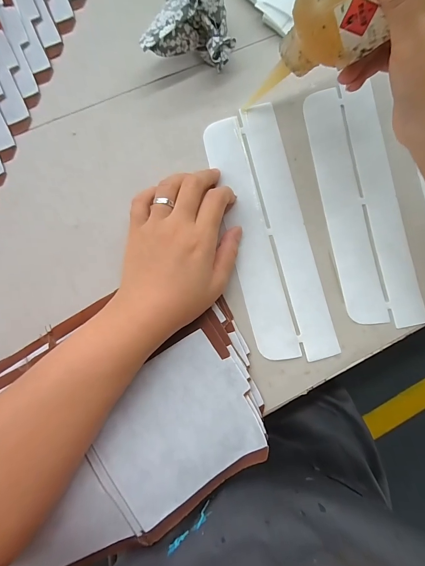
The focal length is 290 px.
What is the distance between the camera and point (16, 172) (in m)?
0.25

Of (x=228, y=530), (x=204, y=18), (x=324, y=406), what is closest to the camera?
(x=228, y=530)

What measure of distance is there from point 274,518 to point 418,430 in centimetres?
112.1

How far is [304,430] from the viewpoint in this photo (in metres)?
0.43

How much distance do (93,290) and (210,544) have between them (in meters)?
0.20

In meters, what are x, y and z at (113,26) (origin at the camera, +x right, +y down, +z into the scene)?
(-0.086, -0.224, 0.251)

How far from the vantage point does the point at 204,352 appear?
0.787 feet

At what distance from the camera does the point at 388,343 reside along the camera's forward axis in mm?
255

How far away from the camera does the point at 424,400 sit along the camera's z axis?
1.00 metres

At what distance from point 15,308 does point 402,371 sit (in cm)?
120.1

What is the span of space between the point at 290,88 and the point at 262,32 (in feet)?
0.20

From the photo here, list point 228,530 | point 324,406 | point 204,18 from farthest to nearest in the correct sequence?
point 324,406 → point 204,18 → point 228,530

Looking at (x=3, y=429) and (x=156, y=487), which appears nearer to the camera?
(x=3, y=429)

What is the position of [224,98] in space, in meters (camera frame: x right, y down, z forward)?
(0.011, -0.166, 0.260)

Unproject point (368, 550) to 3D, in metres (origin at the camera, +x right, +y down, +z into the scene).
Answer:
(0.089, 0.152, 0.171)

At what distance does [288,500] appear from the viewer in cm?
21.2

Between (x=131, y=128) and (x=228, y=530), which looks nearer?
(x=228, y=530)

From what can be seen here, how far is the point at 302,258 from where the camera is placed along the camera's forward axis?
257 millimetres

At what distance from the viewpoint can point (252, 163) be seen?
0.848 ft

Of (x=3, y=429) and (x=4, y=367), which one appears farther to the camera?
(x=4, y=367)

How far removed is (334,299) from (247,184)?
12.7cm

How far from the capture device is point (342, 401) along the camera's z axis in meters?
0.47

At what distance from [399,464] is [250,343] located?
3.875 ft
